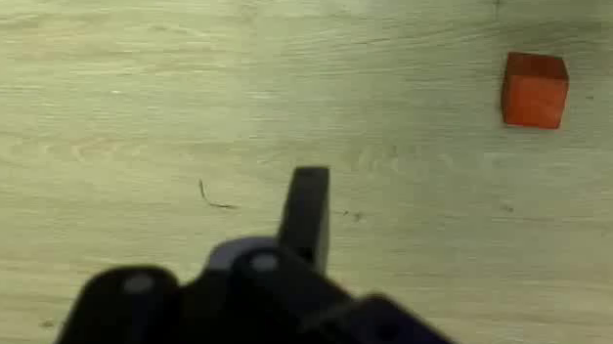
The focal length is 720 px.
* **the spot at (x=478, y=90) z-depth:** 515 mm
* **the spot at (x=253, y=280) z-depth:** 113 mm
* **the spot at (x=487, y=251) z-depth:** 590 mm
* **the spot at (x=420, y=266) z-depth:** 609 mm
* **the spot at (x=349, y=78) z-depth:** 529 mm
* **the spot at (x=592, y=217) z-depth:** 557 mm
